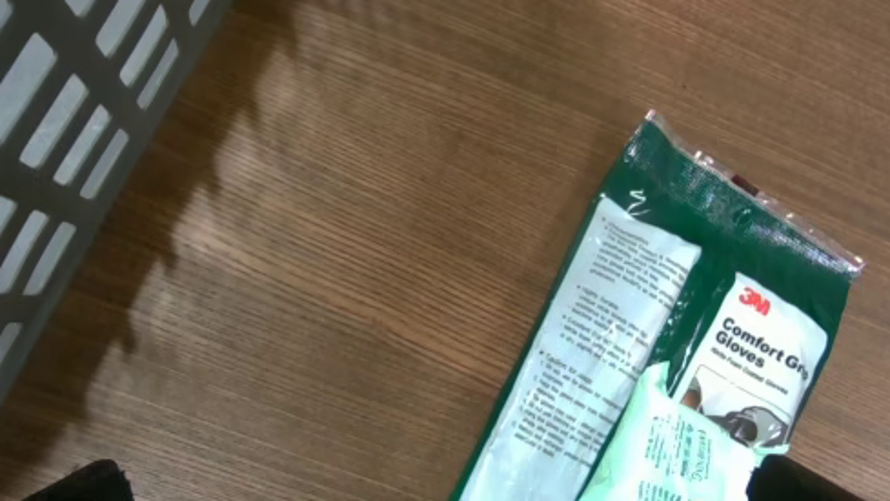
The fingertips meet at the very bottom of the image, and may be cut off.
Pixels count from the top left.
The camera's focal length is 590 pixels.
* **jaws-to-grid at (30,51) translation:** 9 centimetres left, 6 centimetres up, 7 centimetres forward
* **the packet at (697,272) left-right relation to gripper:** right
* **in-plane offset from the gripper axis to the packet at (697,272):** 12 centimetres right, 4 centimetres down
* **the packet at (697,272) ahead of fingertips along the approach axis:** 17 centimetres
